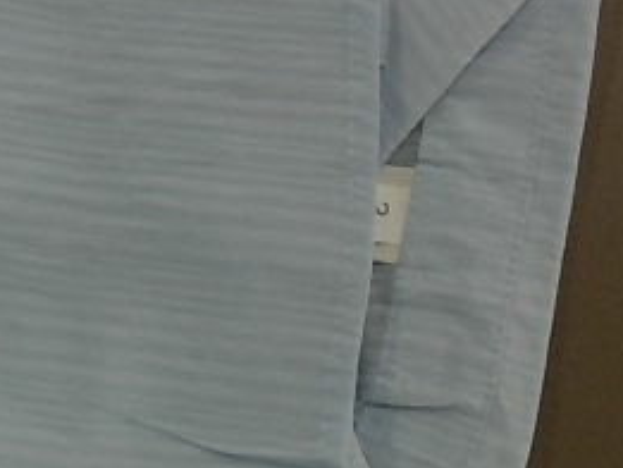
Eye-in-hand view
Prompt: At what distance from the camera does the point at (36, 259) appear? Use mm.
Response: The camera is 289mm from the point at (36, 259).

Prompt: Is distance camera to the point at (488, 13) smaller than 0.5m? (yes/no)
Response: yes

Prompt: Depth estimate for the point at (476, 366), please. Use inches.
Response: 10.9in, roughly.

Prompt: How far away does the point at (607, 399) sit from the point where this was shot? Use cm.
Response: Roughly 27.8cm from the viewpoint.

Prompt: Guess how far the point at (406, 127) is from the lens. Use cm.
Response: 28.8cm, roughly.

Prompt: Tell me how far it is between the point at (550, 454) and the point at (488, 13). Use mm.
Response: The distance is about 114mm.

